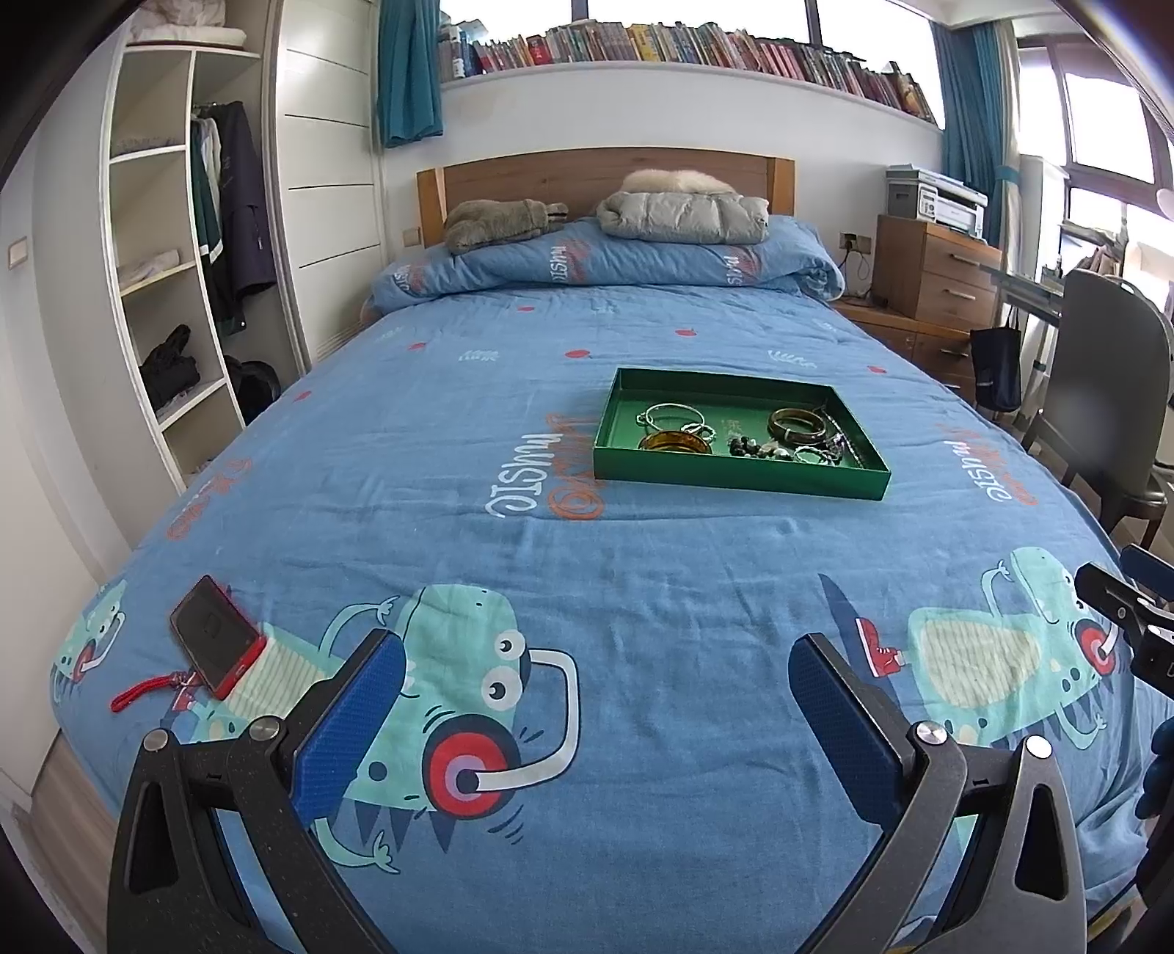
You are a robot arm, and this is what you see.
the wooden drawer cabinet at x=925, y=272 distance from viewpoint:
127 centimeters
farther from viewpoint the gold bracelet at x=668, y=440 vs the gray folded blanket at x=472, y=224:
the gray folded blanket
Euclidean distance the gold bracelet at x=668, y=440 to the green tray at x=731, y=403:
15 centimeters
